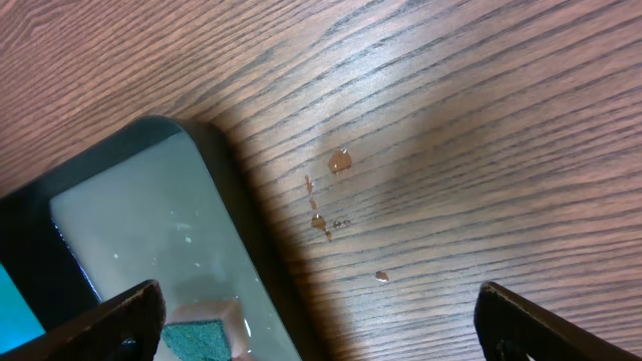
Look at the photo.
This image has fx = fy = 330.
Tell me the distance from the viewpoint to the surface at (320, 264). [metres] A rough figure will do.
Close to 0.22 m.
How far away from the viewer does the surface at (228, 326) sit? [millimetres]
It's roughly 219 mm from the lens.
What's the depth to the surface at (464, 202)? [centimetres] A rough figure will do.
I'd estimate 18 cm.
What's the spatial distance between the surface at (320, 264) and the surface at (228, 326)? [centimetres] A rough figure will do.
The distance is about 8 cm.
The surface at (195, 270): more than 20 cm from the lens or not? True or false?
True.
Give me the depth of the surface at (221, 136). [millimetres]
Close to 203 mm.
